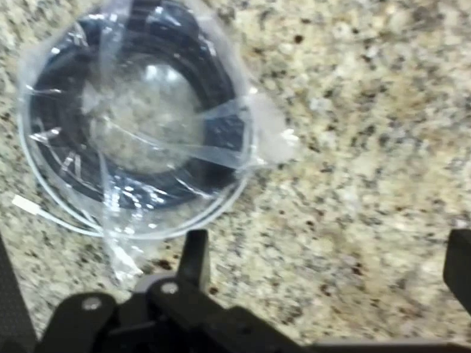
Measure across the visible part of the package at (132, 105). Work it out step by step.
Physical span: about 15.1 cm
Opposite edges: (70, 26), (218, 214)
Apparent span = sqrt((218 - 70)^2 + (214 - 26)^2) = 239 px
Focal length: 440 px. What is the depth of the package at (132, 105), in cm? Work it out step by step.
Distance = focal length * physical span / apparent span = 440 * 15.1 / 239 = 27.8 cm
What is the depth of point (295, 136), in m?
0.277
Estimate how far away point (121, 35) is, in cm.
26.8
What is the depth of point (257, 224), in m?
0.305
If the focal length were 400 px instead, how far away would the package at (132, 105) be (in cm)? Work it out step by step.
Distance = focal length * physical span / apparent span = 400 * 15.1 / 239 = 25.3 cm
